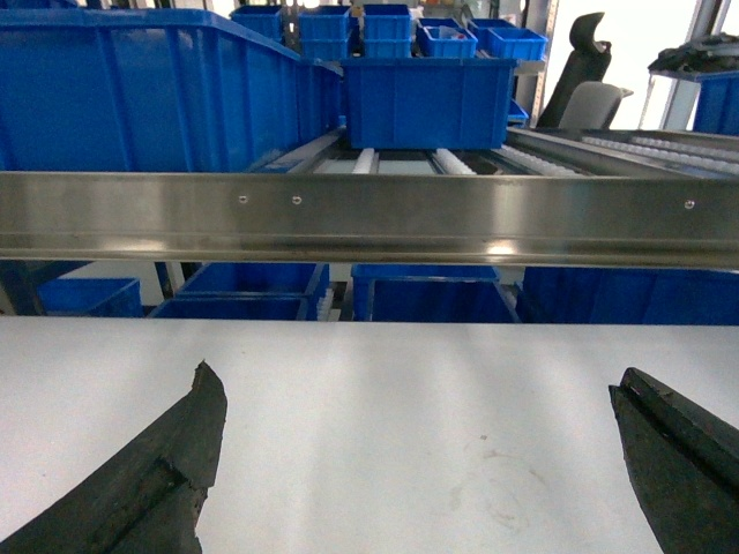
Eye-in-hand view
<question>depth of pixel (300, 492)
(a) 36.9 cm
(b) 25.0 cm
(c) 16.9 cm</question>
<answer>(a)</answer>
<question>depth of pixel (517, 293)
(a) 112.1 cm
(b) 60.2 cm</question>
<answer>(a)</answer>
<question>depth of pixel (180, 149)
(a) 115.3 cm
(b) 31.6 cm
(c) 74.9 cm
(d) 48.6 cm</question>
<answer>(d)</answer>
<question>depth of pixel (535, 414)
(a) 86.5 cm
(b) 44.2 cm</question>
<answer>(b)</answer>
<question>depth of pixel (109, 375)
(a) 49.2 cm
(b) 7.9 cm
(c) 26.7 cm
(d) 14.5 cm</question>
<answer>(a)</answer>
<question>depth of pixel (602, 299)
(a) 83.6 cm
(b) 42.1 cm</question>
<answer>(a)</answer>
